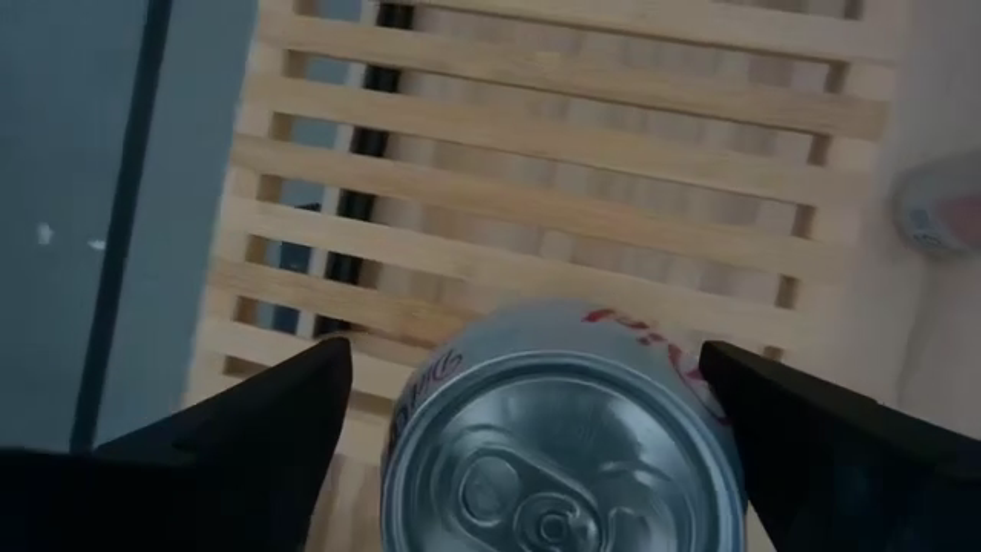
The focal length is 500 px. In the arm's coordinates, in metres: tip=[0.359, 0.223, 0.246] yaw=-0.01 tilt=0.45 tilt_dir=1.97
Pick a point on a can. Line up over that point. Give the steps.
Can: pixel (560, 451)
Spot straight below the gripper: (539, 367)
Offset right in the image: about 0.006 m
Offset up in the image: about -0.012 m
Image right, in the arm's axes = (cos(yaw), sin(yaw)) = (cos(-0.01), sin(-0.01)) = (1.000, -0.010)
Image up, in the arm's axes = (-sin(yaw), cos(yaw)) = (0.010, 1.000)
Move = offset right * image right + offset up * image up = 0.006 * (1.000, -0.010) + (-0.012) * (0.010, 1.000) = (0.006, -0.012) m
Goal = tip + move = (0.359, 0.223) + (0.006, -0.012) = (0.365, 0.211) m
Length of the move = sqrt(0.006^2 + (-0.012)^2) = 0.013 m
Lined up before moving (within 0.02 m)? 0.013 < 0.02, so yes
